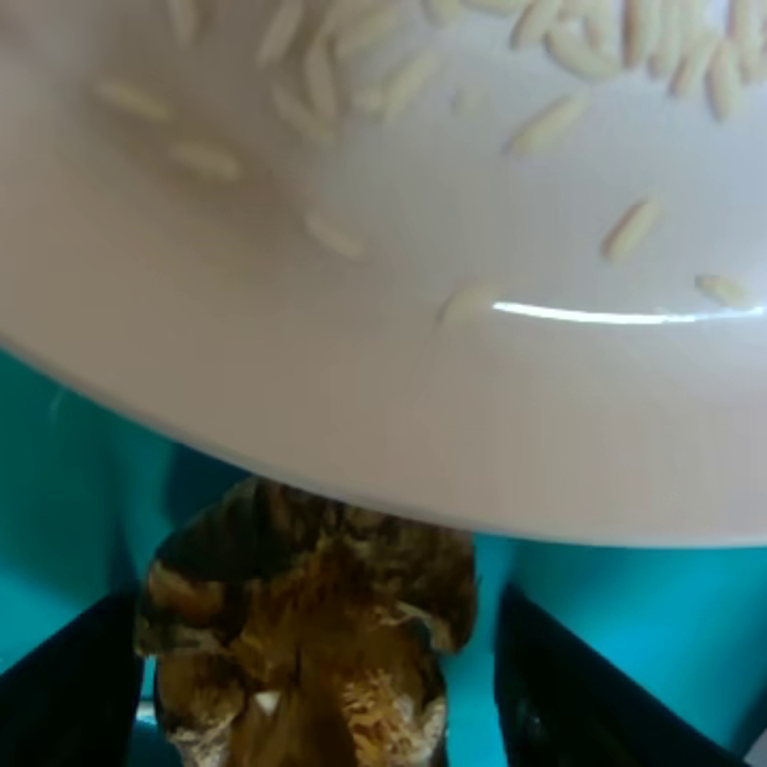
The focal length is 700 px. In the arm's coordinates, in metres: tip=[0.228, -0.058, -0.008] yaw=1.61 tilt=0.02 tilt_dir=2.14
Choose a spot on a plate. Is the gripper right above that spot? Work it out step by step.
Plate: pixel (493, 384)
Where the gripper would land: (315, 621)
Error right in the picture ≈ 0.017 m
Error up in the picture ≈ 0.042 m
Picture right, in the arm's axes = (cos(yaw), sin(yaw)) = (cos(1.61), sin(1.61)) = (-0.039, 0.999)
Picture up, in the arm's axes = (-sin(yaw), cos(yaw)) = (-0.999, -0.039)
Move = error right × picture right + error up × picture up = 0.017 × (-0.039, 0.999) + 0.042 × (-0.999, -0.039) = (-0.043, 0.015) m
Target = tip + move = (0.228, -0.058) + (-0.043, 0.015) = (0.185, -0.043) m
Length of the move = √((-0.043)² + 0.015²) = 0.046 m
Lined up (within 0.02 m)? 0.046 ≥ 0.02, so no
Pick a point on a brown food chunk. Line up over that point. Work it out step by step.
Brown food chunk: pixel (309, 627)
Where the gripper would land: (315, 621)
Error right in the picture ≈ -0.001 m
Error up in the picture ≈ 0.015 m
Picture right, in the arm's axes = (cos(yaw), sin(yaw)) = (cos(1.61), sin(1.61)) = (-0.039, 0.999)
Picture up, in the arm's axes = (-sin(yaw), cos(yaw)) = (-0.999, -0.039)
Move = error right × picture right + error up × picture up = -0.001 × (-0.039, 0.999) + 0.015 × (-0.999, -0.039) = (-0.015, -0.002) m
Target = tip + move = (0.228, -0.058) + (-0.015, -0.002) = (0.213, -0.060) m
Length of the move = √((-0.015)² + (-0.002)²) = 0.015 m
Lined up to begin with (within 0.02 m)? 0.015 < 0.02, so yes
